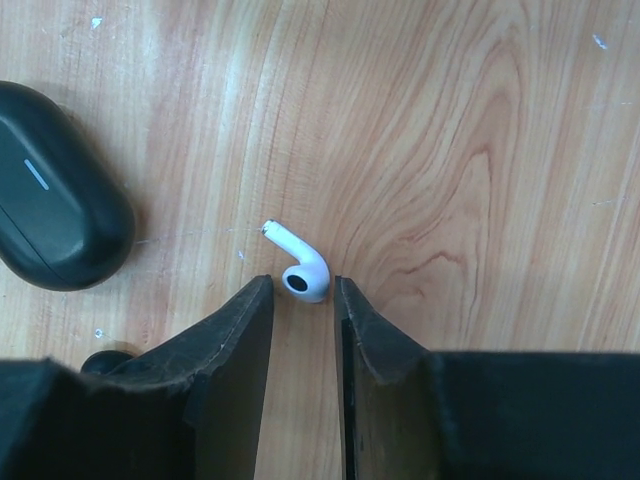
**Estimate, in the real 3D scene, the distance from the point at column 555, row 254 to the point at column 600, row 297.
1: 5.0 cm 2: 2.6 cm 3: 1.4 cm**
2

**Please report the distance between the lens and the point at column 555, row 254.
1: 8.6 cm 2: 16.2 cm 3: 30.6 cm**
2

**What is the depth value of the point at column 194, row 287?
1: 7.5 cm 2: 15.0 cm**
2

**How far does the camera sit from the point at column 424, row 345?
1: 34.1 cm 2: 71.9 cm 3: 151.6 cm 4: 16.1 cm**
4

